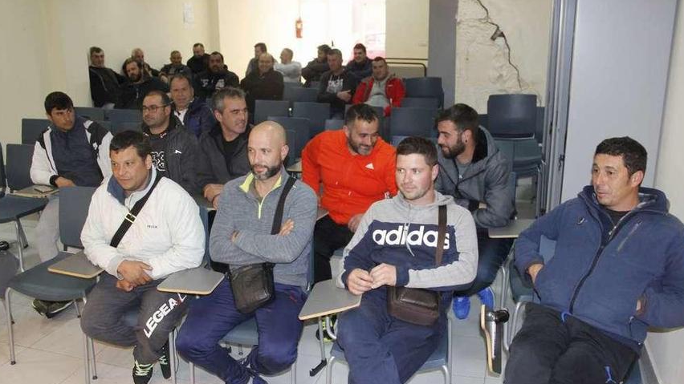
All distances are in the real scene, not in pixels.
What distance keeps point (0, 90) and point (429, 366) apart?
6905mm

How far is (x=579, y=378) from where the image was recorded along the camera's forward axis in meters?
2.00

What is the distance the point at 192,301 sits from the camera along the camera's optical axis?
8.75ft

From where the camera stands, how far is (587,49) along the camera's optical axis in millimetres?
3043

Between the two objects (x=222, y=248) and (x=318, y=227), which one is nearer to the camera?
(x=222, y=248)

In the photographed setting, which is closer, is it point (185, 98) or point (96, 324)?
point (96, 324)

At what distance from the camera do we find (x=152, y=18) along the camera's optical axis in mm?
9757

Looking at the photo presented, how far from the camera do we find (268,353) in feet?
7.86

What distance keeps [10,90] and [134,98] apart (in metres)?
1.48

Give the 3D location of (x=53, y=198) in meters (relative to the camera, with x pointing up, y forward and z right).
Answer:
(-0.04, 4.00, -2.02)

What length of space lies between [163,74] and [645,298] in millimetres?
8460

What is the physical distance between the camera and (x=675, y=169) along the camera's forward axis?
2562 millimetres

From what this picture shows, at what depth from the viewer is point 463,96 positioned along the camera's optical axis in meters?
5.84

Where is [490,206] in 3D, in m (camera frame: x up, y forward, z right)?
(-0.08, 3.05, 0.79)

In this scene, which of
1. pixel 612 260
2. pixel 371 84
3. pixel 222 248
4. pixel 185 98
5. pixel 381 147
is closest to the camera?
pixel 612 260

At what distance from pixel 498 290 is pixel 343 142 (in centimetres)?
146

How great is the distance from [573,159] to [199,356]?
222cm

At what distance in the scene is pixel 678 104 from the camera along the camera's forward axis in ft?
8.64

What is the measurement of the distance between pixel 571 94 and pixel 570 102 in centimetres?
4

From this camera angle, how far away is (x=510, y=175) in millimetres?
3183

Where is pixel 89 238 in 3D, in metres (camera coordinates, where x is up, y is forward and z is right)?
(-0.23, 2.82, -1.24)

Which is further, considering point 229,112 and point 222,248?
point 229,112

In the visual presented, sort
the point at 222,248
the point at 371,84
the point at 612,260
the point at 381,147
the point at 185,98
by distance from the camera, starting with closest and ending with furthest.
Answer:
the point at 612,260, the point at 222,248, the point at 381,147, the point at 185,98, the point at 371,84
